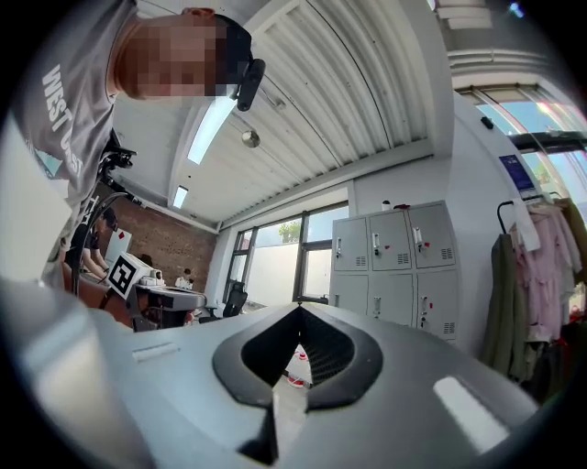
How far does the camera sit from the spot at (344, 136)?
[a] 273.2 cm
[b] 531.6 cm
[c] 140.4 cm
c
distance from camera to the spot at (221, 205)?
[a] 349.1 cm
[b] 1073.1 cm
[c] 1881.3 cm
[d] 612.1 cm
a
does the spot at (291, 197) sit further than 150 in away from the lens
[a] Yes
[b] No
b
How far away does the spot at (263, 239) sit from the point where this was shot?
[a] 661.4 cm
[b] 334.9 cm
b
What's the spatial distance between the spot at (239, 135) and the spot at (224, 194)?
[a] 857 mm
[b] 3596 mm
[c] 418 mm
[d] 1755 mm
d
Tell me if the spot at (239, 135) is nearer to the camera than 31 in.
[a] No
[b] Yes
a
